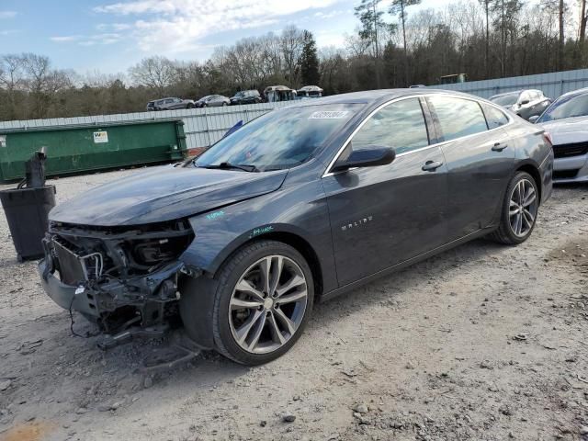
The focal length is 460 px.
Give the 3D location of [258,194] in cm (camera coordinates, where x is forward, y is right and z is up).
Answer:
(300, -23, 17)

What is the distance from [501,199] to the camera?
454 cm

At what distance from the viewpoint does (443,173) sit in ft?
12.9

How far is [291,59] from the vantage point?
7794cm

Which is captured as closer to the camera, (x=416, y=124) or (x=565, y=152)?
(x=416, y=124)

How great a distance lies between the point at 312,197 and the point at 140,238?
1147mm

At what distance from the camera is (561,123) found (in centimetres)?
753

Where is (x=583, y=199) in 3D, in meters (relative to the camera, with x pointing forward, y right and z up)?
(6.60, 4.14, 0.30)

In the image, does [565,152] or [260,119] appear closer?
[260,119]

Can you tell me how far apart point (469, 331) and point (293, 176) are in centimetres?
164

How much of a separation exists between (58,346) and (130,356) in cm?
68

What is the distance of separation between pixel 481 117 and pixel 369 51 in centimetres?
6575

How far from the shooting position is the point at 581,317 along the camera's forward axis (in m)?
3.29

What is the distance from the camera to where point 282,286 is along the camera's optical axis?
307cm

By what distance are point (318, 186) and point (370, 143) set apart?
66cm

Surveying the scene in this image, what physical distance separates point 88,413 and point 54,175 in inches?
611

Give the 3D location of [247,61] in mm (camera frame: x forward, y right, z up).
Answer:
(74562, -7482, 25706)

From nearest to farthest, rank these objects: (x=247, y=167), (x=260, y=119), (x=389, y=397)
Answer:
(x=389, y=397), (x=247, y=167), (x=260, y=119)

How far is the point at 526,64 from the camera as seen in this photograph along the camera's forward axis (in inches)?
2018

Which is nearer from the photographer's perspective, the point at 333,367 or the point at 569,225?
the point at 333,367

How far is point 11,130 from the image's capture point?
611 inches

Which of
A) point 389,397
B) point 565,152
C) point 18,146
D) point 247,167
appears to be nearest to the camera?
point 389,397

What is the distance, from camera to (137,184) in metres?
3.45
